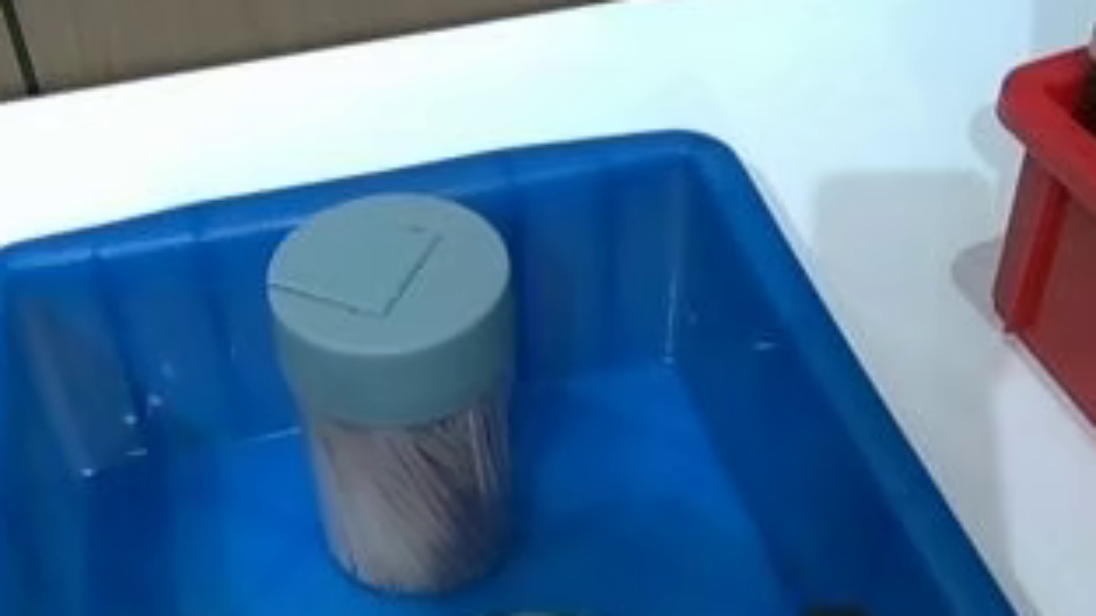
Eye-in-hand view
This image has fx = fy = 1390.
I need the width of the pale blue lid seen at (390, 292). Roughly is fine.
I'd put it at 5cm.
